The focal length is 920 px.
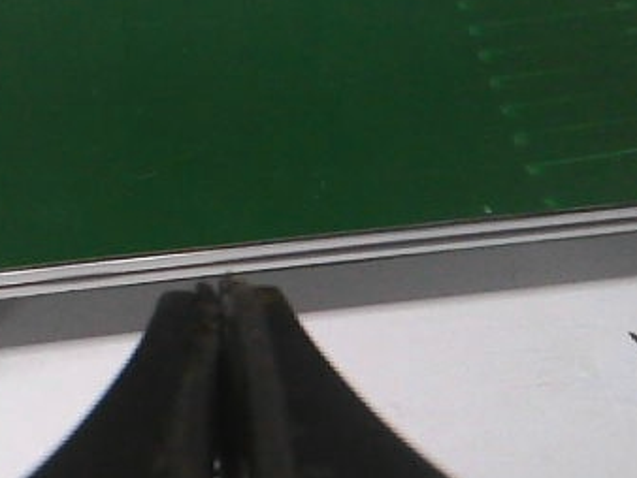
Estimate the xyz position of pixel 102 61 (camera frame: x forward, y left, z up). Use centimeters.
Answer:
(37.1, 8.9, 7.3)

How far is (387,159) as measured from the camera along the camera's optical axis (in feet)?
1.214

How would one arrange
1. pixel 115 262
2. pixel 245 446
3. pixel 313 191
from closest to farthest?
pixel 245 446, pixel 115 262, pixel 313 191

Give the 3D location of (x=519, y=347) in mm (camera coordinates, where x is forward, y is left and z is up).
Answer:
(421, -86, -46)

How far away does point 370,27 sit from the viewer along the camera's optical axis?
0.401 m

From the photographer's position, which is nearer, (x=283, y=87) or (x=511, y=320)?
(x=283, y=87)

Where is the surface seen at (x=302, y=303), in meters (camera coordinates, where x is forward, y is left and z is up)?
(0.413, 0.007, -0.028)

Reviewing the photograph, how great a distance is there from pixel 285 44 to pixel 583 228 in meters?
0.142

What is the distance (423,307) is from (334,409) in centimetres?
33.8

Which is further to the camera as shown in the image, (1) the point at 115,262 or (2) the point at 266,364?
(1) the point at 115,262

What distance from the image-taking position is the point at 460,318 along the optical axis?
16.64 inches

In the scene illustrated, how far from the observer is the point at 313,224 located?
13.81 inches

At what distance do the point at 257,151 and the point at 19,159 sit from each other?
0.092 metres

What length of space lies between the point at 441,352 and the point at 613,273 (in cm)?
9.4

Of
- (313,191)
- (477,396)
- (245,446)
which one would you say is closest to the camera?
(245,446)

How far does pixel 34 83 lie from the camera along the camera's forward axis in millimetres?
361

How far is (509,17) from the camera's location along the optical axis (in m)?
0.416

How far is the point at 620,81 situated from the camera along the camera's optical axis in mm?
407

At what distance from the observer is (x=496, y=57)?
15.90 inches

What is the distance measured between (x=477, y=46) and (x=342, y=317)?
0.433ft

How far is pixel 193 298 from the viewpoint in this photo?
0.112m

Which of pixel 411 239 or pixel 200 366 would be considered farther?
pixel 411 239

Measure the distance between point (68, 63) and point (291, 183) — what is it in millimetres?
106
